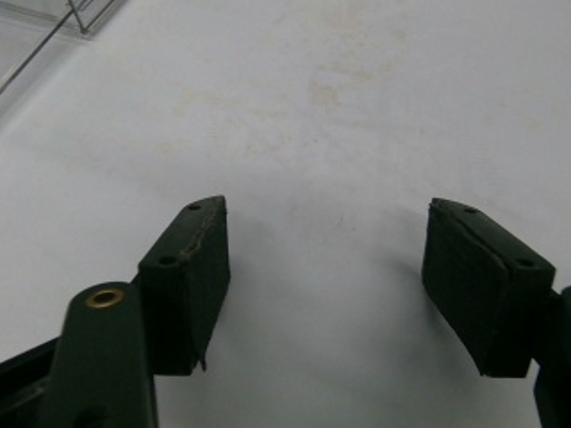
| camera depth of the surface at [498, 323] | 0.071 m |
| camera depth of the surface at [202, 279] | 0.079 m |
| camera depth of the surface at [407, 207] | 0.133 m |
